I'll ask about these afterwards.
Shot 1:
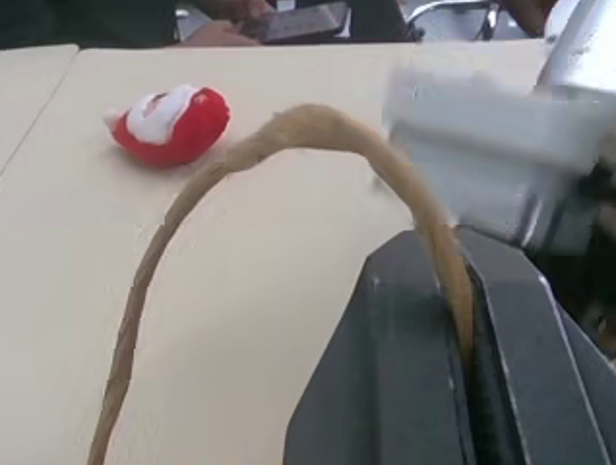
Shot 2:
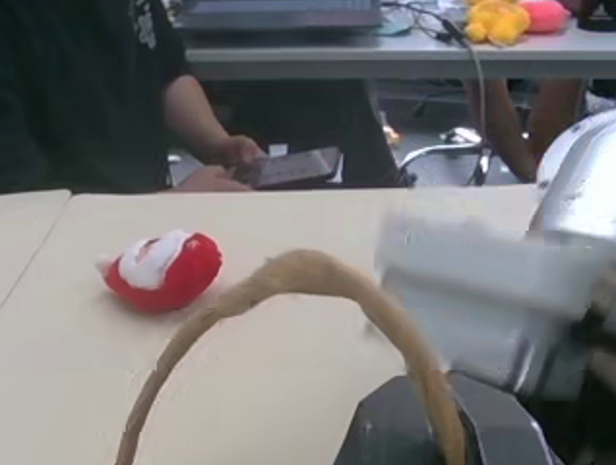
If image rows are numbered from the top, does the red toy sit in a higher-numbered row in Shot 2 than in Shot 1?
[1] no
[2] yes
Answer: 2
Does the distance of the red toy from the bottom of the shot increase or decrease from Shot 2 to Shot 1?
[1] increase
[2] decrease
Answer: 1
